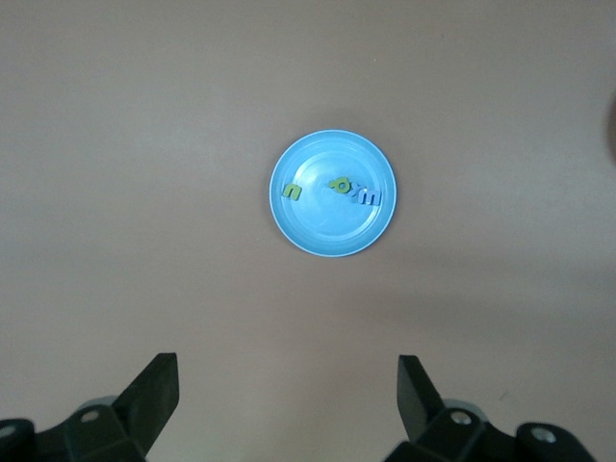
- Straight-line distance, the surface at (x=18, y=54) to the surface at (x=89, y=176)?
A) 13 centimeters B) 23 centimeters
- B
- In this image, is the surface at (x=89, y=176) over 27 centimeters away from the camera?
A) Yes B) No
- A
- Distance, the surface at (x=564, y=158) to the surface at (x=158, y=215)?
A) 260 centimeters B) 132 centimeters C) 34 centimeters D) 67 centimeters
- D
- Estimate how far from the lens the surface at (x=588, y=251) is.
A) 60 centimeters B) 98 centimeters
- A
- What is the Euclidean distance between the surface at (x=382, y=194) and the surface at (x=588, y=251)?
A) 58 centimeters B) 21 centimeters C) 35 centimeters
- C
